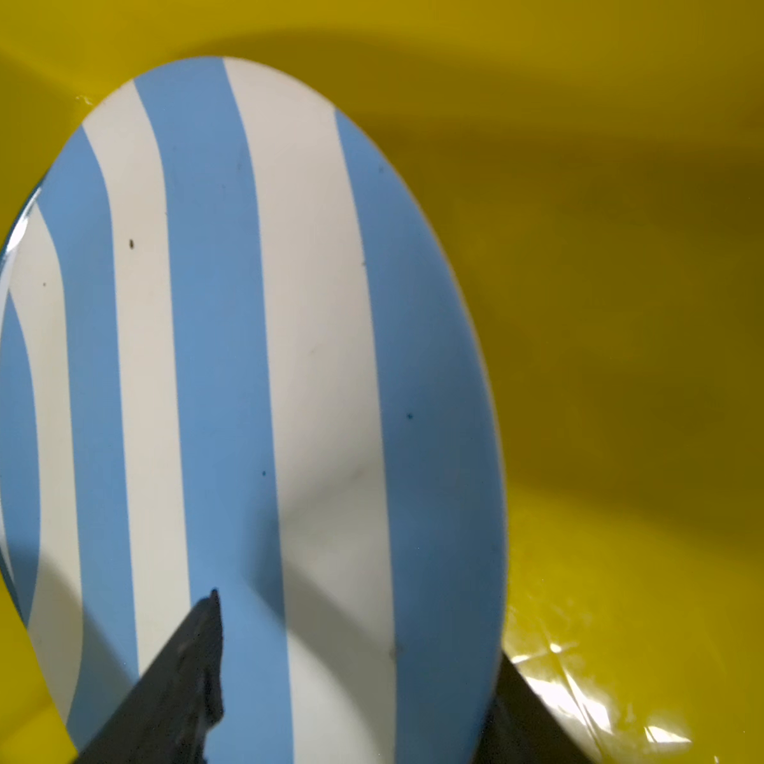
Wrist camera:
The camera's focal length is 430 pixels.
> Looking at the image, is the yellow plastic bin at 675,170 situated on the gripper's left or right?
The answer is right.
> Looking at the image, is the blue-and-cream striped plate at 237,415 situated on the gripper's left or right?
The answer is left.
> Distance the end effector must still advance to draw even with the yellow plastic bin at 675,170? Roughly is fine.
Estimated 5cm.
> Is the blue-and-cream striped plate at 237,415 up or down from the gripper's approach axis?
Move up.
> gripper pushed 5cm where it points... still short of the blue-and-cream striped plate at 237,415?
no
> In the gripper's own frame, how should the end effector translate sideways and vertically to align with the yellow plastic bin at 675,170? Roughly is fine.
You'd move 9cm to the right and 8cm up.
